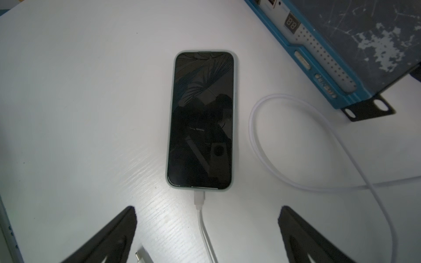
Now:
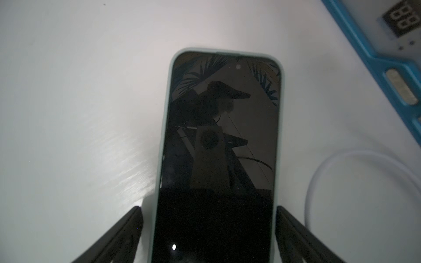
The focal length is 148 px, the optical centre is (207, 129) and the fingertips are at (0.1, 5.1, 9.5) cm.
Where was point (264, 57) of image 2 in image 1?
[225, 52]
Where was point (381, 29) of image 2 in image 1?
[287, 30]
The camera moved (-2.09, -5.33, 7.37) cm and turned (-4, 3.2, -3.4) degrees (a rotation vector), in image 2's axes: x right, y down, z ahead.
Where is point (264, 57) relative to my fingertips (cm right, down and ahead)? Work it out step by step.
In image 1: (225, 52)
Lens distortion: small
With the camera's turn undone = (225, 52) rotated by (4, -3.2, 3.4) degrees = (222, 40)
Shift in x = 222 − 264 = -42 px
Pixels from centre = 222 − 207 = 15 px
Depth = (focal length × move right − pixels from centre × move ahead) / shift = (148 × (-2.09) − 15 × 7.37) / (-42) = (-309.32 − 110.55) / (-42) = -419.87 / (-42) = 10.0 cm
Right of the camera ≈ 3.9 cm
Down from the camera ≈ -4.6 cm
From the fingertips = (right, down, depth) − fingertips = (3.9, -4.6, 10.0) − (0.1, 5.1, 9.5) = (3.8, -9.7, 0.5) cm
Would closing now pinch that exact spot? no
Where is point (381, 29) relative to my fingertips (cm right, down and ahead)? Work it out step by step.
In image 1: (287, 30)
Lens distortion: small
With the camera's turn undone = (287, 30) rotated by (4, -3.2, 3.4) degrees = (286, 22)
Shift in x = 286 − 381 = -95 px
Pixels from centre = 286 − 207 = 79 px
Depth = (focal length × move right − pixels from centre × move ahead) / shift = (148 × (-2.09) − 79 × 7.37) / (-95) = (-309.32 − 582.23) / (-95) = -891.55 / (-95) = 9.4 cm
Right of the camera ≈ 11.1 cm
Down from the camera ≈ -6.0 cm
From the fingertips = (right, down, depth) − fingertips = (11.1, -6.0, 9.4) − (0.1, 5.1, 9.5) = (11.0, -11.1, -0.1) cm
Would closing now pinch that exact spot? no
